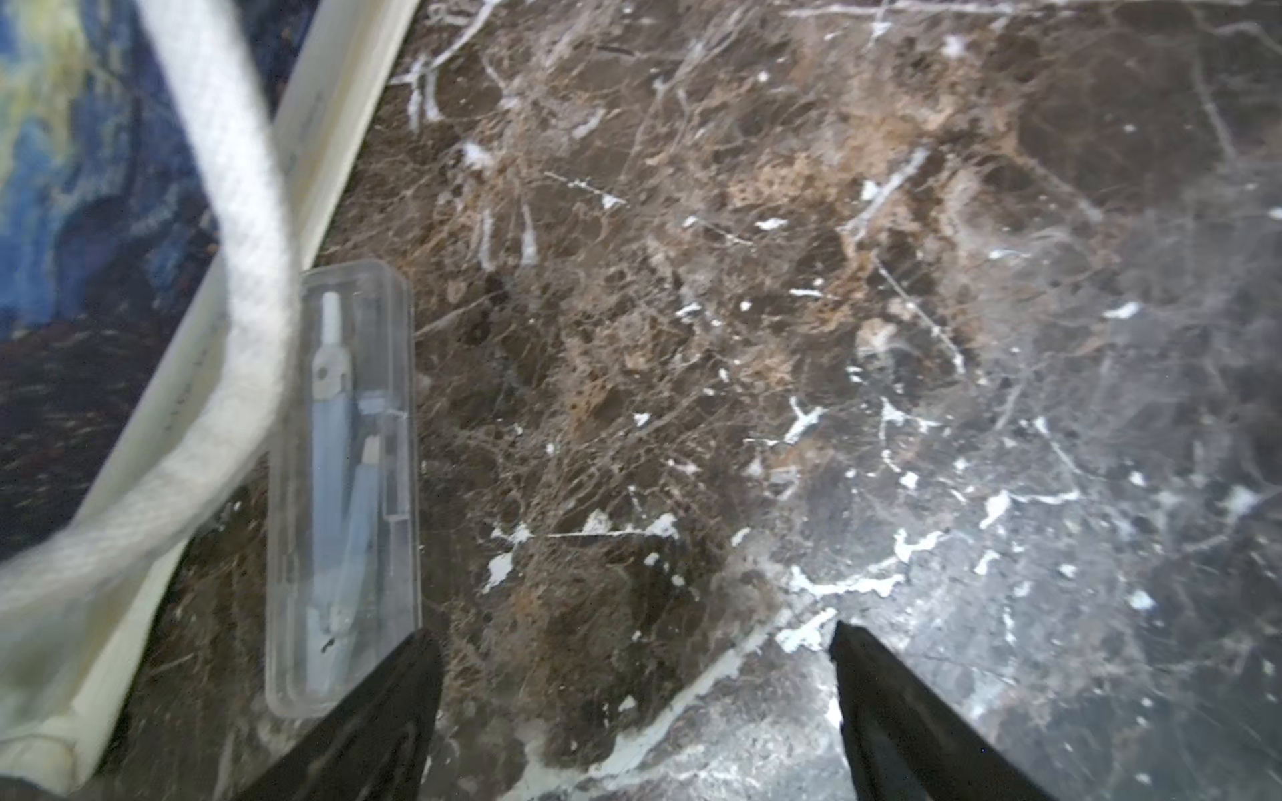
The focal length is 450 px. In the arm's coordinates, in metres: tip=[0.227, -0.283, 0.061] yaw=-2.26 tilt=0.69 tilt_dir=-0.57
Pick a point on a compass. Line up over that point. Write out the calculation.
Compass: pixel (336, 429)
Spot straight below the gripper: (652, 600)
Error right in the image ≈ -0.109 m
Error up in the image ≈ 0.053 m
Image right, in the arm's axes = (cos(yaw), sin(yaw)) = (cos(-2.26), sin(-2.26)) = (-0.636, -0.772)
Image up, in the arm's axes = (-sin(yaw), cos(yaw)) = (0.772, -0.636)
Move = error right × image right + error up × image up = -0.109 × (-0.636, -0.772) + 0.053 × (0.772, -0.636) = (0.110, 0.050) m
Target = tip + move = (0.227, -0.283) + (0.110, 0.050) = (0.337, -0.233) m
Distance to move = √(0.110² + 0.050²) = 0.121 m
Already lined up (within 0.02 m)? 0.121 ≥ 0.02, so no
